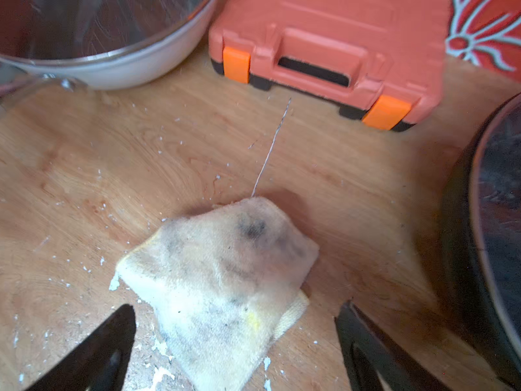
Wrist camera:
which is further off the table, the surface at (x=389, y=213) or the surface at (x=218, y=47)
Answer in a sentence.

The one that's higher is the surface at (x=218, y=47).

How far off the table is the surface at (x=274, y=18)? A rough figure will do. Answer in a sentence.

The surface at (x=274, y=18) is 6 centimetres above the table.

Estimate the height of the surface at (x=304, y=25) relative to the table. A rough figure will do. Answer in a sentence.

Measured up from the table, the surface at (x=304, y=25) is at 6 centimetres.

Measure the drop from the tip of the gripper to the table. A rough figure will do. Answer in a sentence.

The tool tip's height over the table is 13 centimetres.

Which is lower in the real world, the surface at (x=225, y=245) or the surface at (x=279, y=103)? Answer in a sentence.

Of the surface at (x=225, y=245) and the surface at (x=279, y=103), the surface at (x=279, y=103) is lower.

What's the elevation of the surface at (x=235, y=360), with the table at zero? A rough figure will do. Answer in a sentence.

The surface at (x=235, y=360) is 2 centimetres above the table.

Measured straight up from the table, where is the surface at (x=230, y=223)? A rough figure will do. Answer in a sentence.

Measured up from the table, the surface at (x=230, y=223) is at 5 centimetres.

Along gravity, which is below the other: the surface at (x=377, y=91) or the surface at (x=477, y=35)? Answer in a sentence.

The one that's lower is the surface at (x=477, y=35).

